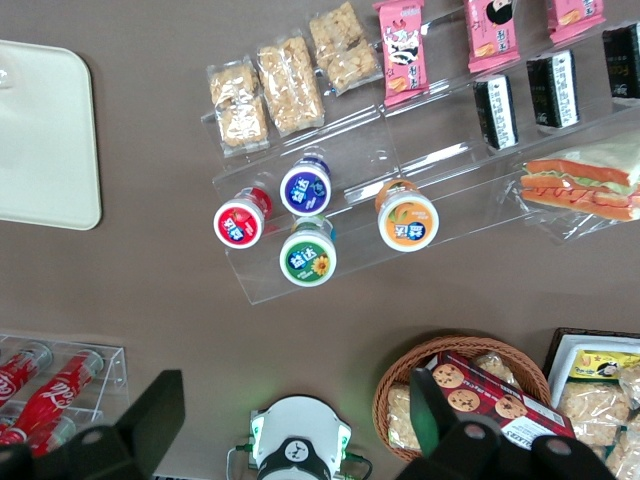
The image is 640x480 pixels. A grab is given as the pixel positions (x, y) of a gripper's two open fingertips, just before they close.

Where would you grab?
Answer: [[270, 250], [344, 230]]

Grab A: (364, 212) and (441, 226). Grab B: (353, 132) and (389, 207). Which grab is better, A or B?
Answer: A

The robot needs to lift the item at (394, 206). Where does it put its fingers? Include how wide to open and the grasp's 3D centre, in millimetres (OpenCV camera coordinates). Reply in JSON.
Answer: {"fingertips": [[369, 232], [439, 197]], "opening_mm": 76, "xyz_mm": [79, -25, 386]}

